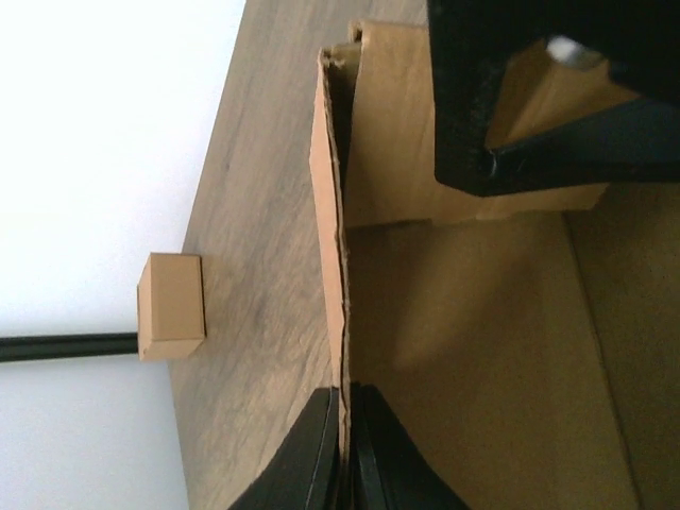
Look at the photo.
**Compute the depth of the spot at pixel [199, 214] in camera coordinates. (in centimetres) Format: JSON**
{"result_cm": 56.6}

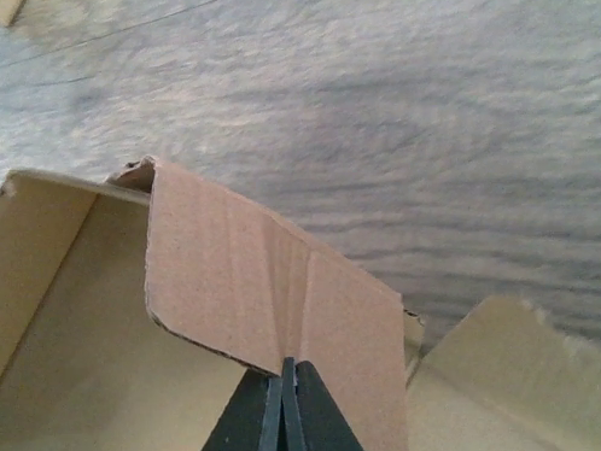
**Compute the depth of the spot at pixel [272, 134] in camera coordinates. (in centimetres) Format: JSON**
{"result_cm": 23.3}

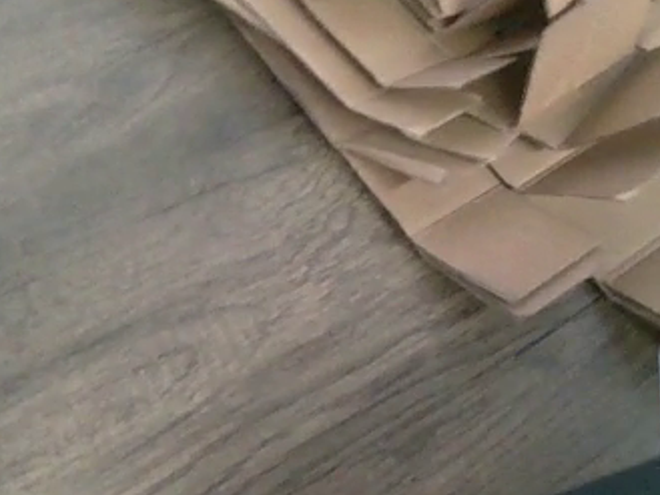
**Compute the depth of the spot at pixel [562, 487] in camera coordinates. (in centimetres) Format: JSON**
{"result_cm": 33.1}

